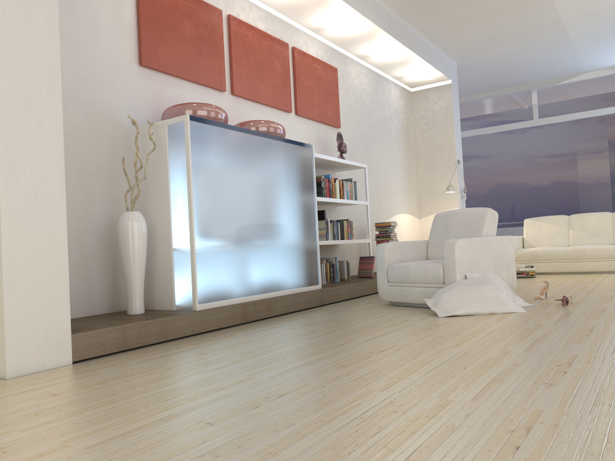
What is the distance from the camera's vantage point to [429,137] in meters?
9.10

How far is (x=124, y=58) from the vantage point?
419 centimetres

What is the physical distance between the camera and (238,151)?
423 cm

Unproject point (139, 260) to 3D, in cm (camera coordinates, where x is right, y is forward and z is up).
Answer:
(-117, 371, -21)

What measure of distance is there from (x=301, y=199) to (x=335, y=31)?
110 inches

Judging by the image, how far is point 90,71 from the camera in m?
3.93

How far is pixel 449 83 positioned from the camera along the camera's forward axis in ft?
29.2

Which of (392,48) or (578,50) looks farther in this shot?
(578,50)

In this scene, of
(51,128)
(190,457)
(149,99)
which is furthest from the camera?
(149,99)

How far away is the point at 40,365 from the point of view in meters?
2.75

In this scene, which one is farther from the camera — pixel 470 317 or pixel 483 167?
pixel 483 167

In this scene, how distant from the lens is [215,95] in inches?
199

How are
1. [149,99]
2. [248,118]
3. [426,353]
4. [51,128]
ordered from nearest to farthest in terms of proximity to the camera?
[426,353] < [51,128] < [149,99] < [248,118]

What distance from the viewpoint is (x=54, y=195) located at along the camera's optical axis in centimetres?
288

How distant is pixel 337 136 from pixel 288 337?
11.8ft

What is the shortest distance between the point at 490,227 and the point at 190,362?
3.08 meters

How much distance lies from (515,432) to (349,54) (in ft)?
21.7

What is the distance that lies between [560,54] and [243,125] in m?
6.70

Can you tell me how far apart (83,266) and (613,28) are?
8.10 meters

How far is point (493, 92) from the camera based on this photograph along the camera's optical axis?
1101 cm

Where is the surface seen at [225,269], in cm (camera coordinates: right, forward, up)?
(-62, 402, -30)

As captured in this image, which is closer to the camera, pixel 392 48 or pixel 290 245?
pixel 290 245

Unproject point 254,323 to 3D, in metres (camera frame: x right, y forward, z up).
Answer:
(-0.41, 4.12, -0.72)
